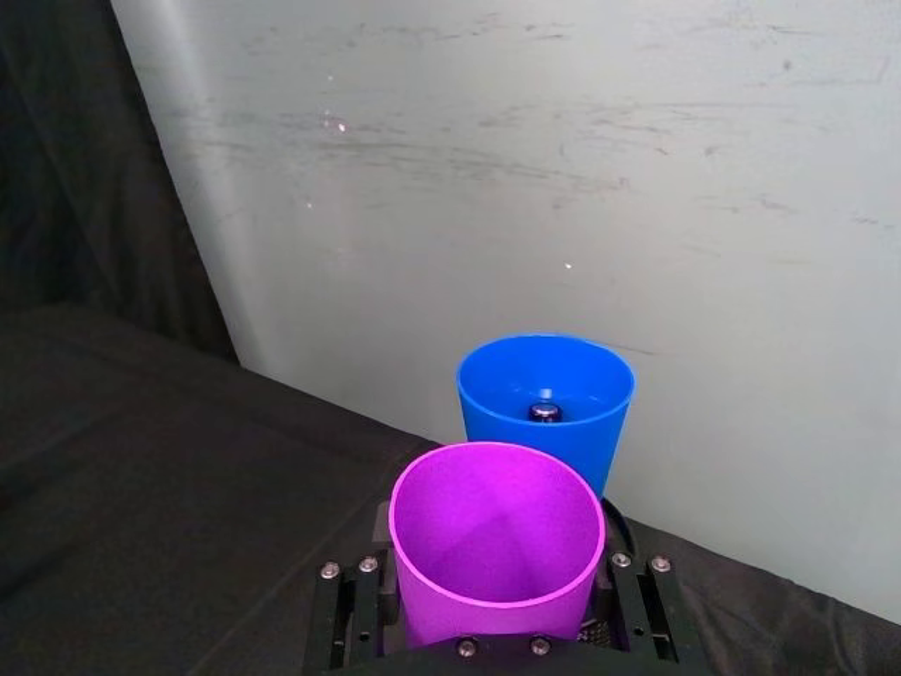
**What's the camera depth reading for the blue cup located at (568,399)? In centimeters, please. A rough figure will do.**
23 cm

